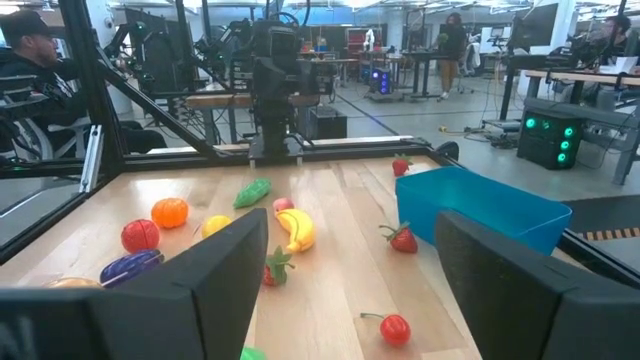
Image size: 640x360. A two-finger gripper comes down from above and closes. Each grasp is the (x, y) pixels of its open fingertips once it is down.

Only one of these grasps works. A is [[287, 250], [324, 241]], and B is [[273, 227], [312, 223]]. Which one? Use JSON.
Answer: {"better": "B", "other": "off_balance"}

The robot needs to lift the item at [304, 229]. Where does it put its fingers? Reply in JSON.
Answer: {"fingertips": [[280, 234], [315, 227]]}

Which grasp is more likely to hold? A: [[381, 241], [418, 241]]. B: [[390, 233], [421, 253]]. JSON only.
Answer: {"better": "B", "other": "blocked"}

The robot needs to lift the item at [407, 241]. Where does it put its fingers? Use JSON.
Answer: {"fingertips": [[388, 232], [416, 257]]}

